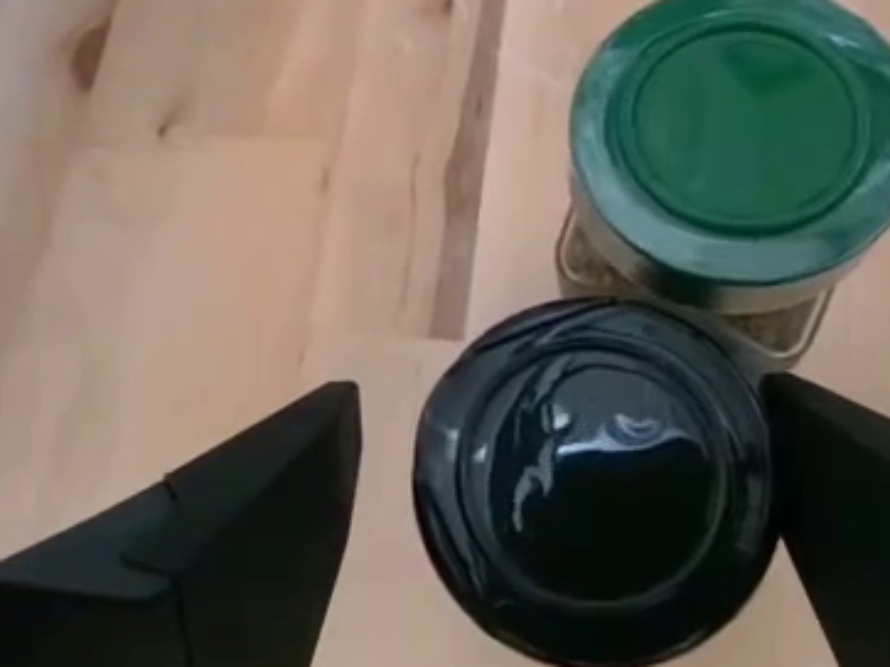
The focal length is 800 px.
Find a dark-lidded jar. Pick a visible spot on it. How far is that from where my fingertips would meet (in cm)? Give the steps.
Where the fingertips would meet: at (564, 424), depth: about 11.0 cm
Dark-lidded jar: at (596, 478), depth: about 9.2 cm
Forward = object depth - fingertip depth = 9.2 - 11.0 = -1.8 cm
Right of the fingertips: about 0.2 cm
Down from the fingertips: about 0.3 cm
Straight-line distance = sqrt(forward^2 + right^2 + down^2) = sqrt((-1.8)^2 + 0.2^2 + 0.3^2) = 1.8 cm
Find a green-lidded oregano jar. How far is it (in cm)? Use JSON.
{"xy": [753, 129], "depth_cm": 10.2}
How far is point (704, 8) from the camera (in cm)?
11.0
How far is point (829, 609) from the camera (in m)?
0.09
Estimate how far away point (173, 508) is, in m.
0.07
